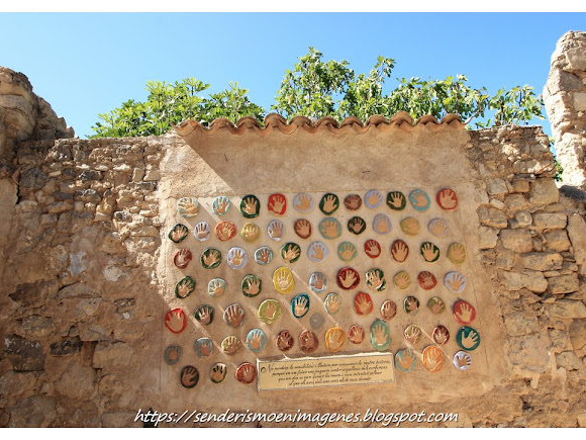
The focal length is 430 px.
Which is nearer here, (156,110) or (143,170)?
(143,170)

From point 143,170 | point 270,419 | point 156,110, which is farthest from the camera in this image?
point 156,110

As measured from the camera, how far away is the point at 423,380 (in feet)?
11.7

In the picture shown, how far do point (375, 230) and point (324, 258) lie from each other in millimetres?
539

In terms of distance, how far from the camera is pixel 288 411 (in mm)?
3468

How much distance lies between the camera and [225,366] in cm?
354

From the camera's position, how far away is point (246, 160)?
409 centimetres

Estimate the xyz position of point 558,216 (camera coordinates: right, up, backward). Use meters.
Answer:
(2.46, 0.03, -3.95)

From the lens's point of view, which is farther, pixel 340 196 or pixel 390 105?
pixel 390 105

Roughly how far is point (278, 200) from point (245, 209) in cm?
32

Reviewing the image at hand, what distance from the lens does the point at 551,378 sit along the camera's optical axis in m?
3.59

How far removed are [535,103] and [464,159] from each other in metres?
5.28

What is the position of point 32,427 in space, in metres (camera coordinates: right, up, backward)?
(-2.06, -1.64, -3.41)

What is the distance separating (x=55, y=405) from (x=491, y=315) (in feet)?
12.2

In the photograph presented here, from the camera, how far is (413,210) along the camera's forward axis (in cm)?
399

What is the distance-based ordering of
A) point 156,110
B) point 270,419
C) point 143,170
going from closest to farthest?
point 270,419 → point 143,170 → point 156,110

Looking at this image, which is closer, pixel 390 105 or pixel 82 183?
pixel 82 183

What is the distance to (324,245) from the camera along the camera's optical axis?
3.86m

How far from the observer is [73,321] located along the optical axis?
144 inches

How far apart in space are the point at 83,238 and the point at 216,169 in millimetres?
1346

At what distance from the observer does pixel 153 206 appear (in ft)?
13.0

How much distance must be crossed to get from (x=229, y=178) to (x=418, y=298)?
203cm

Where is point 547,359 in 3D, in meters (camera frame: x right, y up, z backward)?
(2.16, -1.18, -3.61)
